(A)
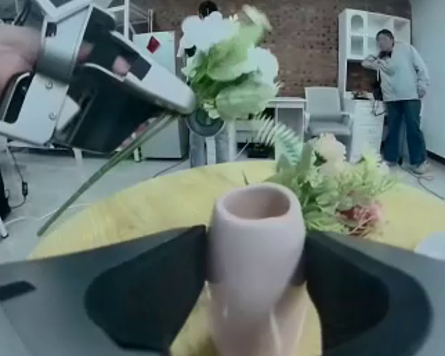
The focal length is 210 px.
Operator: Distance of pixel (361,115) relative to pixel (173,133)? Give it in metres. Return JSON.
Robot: {"value_m": 2.16}
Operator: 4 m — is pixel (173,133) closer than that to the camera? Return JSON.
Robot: {"value": true}
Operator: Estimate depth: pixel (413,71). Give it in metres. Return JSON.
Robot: {"value_m": 1.33}
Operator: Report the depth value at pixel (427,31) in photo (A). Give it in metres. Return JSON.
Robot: {"value_m": 1.44}
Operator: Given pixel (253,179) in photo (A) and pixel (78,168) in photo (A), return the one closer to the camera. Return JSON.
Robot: {"value": "pixel (253,179) in photo (A)"}
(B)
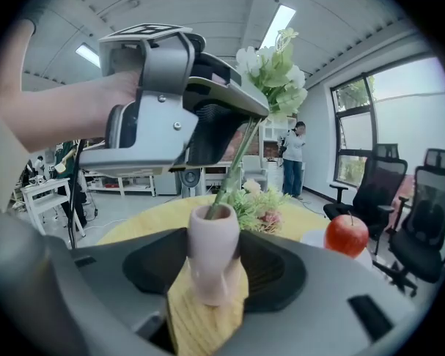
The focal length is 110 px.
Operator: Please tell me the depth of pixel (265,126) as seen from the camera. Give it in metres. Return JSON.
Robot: {"value_m": 2.43}
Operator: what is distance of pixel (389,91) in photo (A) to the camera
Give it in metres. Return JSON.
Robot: {"value_m": 1.59}
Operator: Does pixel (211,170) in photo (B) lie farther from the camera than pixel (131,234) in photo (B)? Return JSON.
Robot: {"value": true}
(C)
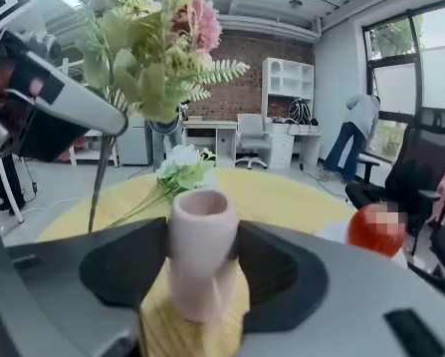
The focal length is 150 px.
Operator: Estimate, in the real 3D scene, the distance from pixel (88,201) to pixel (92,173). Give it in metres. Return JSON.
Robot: {"value_m": 2.41}
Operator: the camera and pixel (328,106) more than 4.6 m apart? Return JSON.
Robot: {"value": false}
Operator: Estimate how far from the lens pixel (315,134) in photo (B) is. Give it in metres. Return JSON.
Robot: {"value_m": 2.11}
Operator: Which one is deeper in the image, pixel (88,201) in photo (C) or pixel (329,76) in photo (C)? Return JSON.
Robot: {"value": "pixel (329,76) in photo (C)"}
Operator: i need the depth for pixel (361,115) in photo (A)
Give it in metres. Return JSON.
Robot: {"value_m": 1.87}
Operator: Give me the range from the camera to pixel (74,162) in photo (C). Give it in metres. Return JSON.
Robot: {"value_m": 2.07}
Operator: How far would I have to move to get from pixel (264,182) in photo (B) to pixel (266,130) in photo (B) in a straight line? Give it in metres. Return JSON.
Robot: {"value_m": 1.23}
